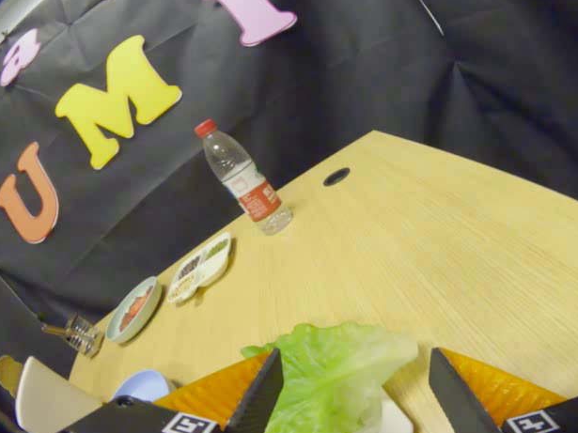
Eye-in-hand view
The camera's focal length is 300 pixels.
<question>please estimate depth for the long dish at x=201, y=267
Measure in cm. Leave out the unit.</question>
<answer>55.4</answer>
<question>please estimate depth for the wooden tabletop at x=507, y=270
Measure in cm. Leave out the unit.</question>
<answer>18.2</answer>
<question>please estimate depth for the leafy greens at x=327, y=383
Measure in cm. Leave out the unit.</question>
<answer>17.3</answer>
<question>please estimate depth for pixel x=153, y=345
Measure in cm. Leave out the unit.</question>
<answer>44.1</answer>
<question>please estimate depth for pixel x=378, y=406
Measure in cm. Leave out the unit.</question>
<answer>14.4</answer>
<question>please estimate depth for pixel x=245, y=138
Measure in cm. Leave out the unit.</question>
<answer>79.9</answer>
